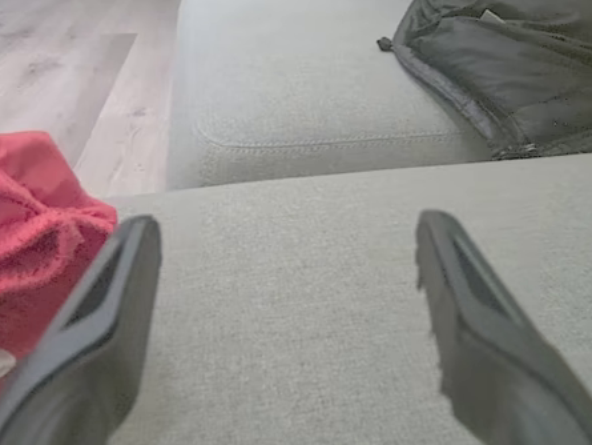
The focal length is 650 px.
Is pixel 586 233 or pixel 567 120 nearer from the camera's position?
pixel 586 233

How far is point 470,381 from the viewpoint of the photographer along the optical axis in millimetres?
86

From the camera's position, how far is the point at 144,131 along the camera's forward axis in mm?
1568

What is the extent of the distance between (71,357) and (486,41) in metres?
0.678

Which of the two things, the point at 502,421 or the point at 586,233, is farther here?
the point at 586,233

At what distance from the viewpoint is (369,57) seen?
2.584 feet

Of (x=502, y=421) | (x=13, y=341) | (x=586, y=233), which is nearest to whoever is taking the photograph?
(x=502, y=421)

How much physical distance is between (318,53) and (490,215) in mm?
435

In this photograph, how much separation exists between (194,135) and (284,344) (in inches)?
16.33

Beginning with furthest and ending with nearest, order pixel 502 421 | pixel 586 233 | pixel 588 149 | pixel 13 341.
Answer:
pixel 588 149 > pixel 586 233 > pixel 13 341 > pixel 502 421

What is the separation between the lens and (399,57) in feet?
2.509

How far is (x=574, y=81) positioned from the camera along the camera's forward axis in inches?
25.35

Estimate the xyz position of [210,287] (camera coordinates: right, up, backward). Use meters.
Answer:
(-0.048, -0.036, -0.377)

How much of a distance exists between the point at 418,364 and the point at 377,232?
0.118 m

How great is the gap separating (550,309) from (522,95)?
1.165 feet

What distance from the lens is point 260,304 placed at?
0.361 m

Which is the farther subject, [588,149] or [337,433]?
[588,149]

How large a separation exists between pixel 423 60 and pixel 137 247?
683 millimetres

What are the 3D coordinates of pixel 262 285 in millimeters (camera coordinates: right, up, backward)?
(-19, -35, -373)

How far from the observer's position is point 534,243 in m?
0.401

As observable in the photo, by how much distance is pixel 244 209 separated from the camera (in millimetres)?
463

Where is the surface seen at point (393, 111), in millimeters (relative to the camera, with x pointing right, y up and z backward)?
(103, 118, -691)

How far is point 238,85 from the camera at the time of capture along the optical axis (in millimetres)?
755
